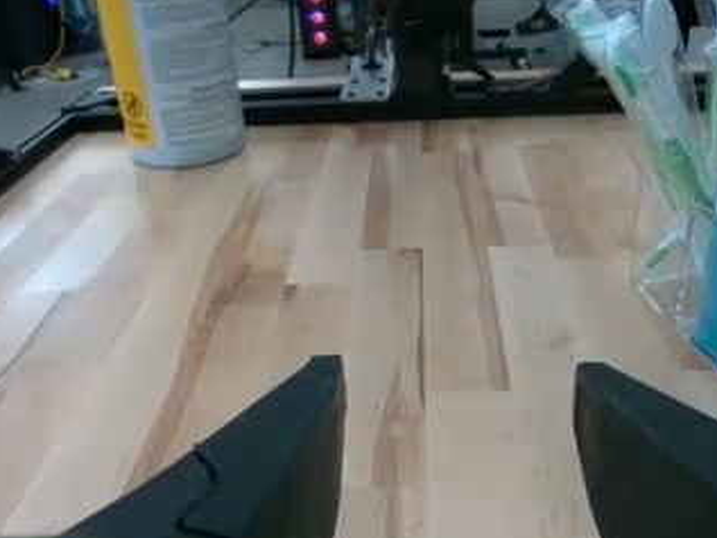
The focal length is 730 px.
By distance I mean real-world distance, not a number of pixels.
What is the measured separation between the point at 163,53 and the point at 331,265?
25.2 centimetres

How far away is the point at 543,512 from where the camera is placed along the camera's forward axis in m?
0.302

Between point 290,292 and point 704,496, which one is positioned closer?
point 704,496

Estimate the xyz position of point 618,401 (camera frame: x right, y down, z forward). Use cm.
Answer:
(3.2, 1.6, 9.0)

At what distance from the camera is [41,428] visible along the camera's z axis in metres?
0.373

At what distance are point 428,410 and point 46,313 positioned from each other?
249mm

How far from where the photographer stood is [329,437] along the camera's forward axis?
9.2cm

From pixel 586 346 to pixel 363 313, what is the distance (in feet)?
0.422

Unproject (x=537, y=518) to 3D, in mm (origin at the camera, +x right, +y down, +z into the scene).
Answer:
(74, 103, 299)

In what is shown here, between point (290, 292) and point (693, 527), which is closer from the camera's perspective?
point (693, 527)

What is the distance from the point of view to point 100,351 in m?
0.421

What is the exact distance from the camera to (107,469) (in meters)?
0.345

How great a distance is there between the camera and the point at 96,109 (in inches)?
29.21

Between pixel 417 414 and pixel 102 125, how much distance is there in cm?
53.1

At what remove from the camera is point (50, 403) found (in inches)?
15.22

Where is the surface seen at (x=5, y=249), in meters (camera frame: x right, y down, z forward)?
(-0.249, -0.014, 0.528)

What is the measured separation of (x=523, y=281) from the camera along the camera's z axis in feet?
1.465

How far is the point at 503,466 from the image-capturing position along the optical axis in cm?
32.5

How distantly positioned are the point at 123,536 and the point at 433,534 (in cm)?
25.9

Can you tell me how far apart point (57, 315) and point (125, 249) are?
0.076 metres
